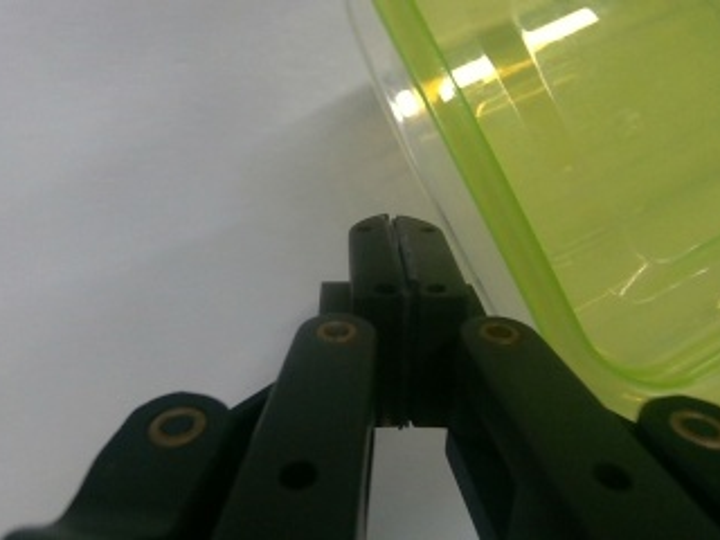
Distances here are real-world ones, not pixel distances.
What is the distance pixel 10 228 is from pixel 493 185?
0.387ft

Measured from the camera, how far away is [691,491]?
0.05 m

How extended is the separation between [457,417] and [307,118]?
85 mm

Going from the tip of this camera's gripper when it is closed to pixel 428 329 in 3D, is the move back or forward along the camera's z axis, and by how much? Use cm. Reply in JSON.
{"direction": "back", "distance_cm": 2.5}

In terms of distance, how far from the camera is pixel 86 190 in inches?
4.66

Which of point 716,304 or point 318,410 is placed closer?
point 318,410

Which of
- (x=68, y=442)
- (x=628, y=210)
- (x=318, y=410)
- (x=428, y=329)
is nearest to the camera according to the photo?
(x=318, y=410)

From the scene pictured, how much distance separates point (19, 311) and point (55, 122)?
0.153 feet

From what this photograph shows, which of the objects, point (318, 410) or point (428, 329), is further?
point (428, 329)

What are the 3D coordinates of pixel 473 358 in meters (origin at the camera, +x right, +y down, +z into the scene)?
(0.017, 0.013, 0.071)

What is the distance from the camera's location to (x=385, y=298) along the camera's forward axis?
83mm

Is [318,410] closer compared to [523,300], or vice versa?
[318,410]

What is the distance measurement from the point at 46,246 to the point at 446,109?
10.3 cm

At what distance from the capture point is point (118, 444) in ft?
0.18

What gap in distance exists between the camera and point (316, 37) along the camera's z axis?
5.14 inches

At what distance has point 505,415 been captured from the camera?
61mm

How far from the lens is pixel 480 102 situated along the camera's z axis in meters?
0.14

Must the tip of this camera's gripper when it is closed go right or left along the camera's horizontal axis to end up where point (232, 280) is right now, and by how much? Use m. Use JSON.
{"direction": "left", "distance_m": 0.036}

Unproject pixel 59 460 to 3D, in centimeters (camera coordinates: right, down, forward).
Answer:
(-6.9, 4.4, 11.1)

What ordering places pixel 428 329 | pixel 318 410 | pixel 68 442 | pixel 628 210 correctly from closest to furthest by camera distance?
pixel 318 410, pixel 428 329, pixel 68 442, pixel 628 210

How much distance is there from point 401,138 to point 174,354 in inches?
3.05

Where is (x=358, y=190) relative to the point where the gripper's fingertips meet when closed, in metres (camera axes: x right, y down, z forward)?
(-0.005, -0.016, 0.020)

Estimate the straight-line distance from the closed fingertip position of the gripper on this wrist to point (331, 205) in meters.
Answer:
0.02

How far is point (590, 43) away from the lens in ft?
0.45

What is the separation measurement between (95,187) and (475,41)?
10.8 centimetres

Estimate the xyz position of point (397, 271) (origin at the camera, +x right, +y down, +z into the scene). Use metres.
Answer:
(0.007, 0.000, 0.090)

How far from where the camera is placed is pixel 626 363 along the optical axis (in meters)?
0.13
